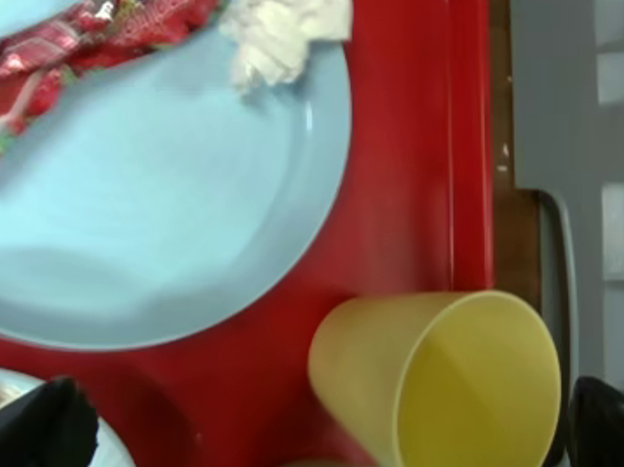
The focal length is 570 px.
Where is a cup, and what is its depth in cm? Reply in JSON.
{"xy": [436, 377], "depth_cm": 24.8}
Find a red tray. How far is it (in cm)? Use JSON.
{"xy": [208, 403], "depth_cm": 23.4}
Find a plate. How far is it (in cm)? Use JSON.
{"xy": [145, 213], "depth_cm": 22.2}
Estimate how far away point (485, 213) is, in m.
0.29
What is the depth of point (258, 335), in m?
0.24
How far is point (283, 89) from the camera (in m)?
0.25
